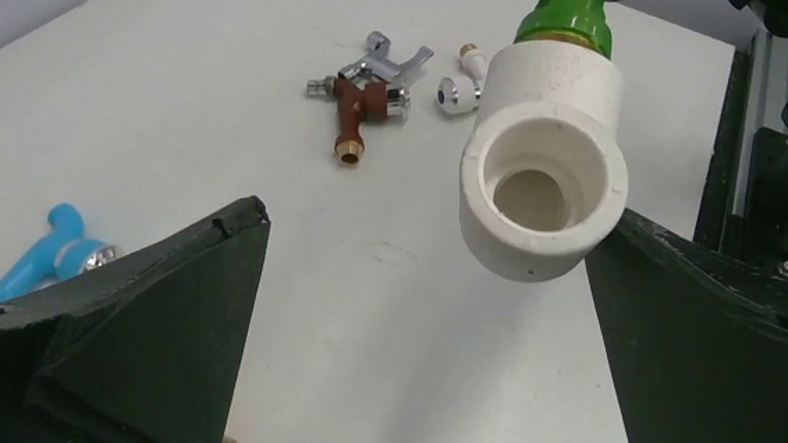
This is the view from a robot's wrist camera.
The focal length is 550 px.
- A stop to keep the brown tap from being dragged toward the gripper should go on which side of the brown tap, left or right, in the camera's view?
= right
- If a zoomed-in crop is centered on the blue faucet and I want it on the brown tap instead, which way do I slide the crop, right or left?
= right
- Suppose a haze effect is added that grows stronger toward the bottom of the picture; which of the brown tap or the blue faucet looks hazier?
= the blue faucet
- Coming at the blue faucet from the side opposite the gripper: is that from the left or right in the image?
= left
